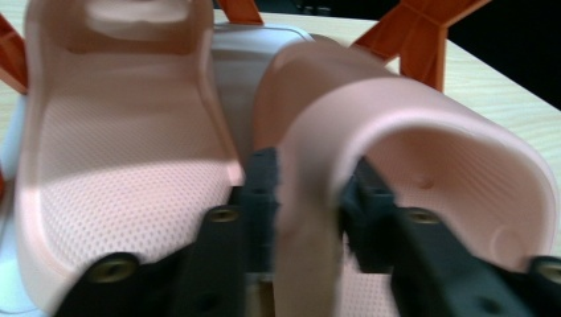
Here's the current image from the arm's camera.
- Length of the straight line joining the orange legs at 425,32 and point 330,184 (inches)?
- Around 5.9 inches, point to point.
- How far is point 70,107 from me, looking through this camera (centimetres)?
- The depth is 13.0 centimetres.
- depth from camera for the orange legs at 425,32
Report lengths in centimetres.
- Maybe 18.2 centimetres.
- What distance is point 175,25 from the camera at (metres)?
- Approximately 0.222 metres.
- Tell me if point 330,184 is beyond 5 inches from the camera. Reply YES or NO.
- NO.
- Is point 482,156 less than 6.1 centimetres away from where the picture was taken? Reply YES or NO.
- NO.
